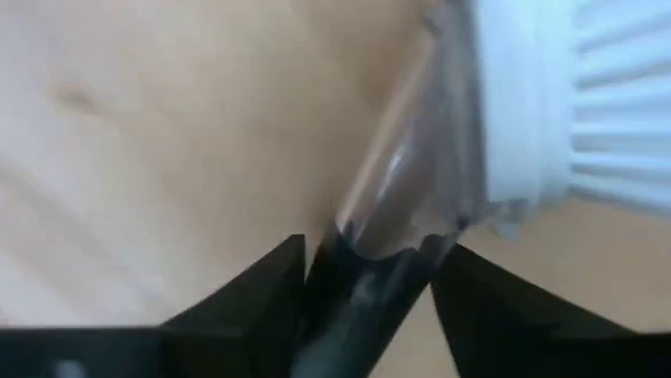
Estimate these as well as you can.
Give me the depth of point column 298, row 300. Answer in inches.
3.5in
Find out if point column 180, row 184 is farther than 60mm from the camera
yes
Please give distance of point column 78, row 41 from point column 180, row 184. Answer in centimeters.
4.7cm
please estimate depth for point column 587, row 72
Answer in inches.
2.8in
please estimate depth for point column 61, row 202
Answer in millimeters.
114mm
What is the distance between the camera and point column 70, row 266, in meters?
0.121m
